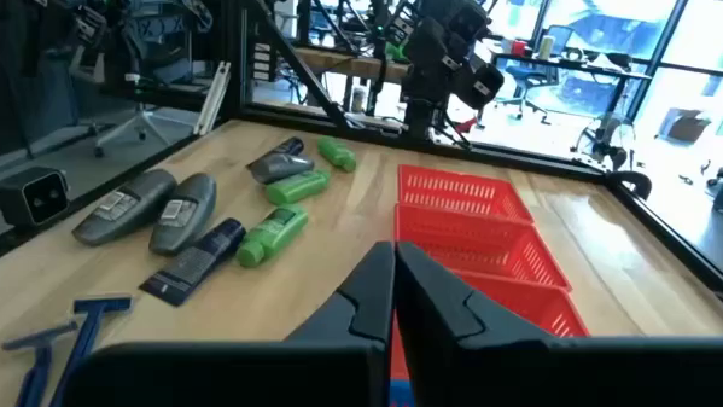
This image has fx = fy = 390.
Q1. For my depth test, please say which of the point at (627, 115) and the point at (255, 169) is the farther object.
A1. The point at (627, 115) is more distant.

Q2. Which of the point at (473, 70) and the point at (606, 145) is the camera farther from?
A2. the point at (606, 145)

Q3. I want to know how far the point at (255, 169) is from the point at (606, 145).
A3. Approximately 404.0 cm.

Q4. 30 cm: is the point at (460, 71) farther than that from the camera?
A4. Yes.

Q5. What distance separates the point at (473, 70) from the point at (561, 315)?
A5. Roughly 36.4 cm in a straight line.

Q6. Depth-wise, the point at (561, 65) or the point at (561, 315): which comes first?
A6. The point at (561, 315) is nearer.

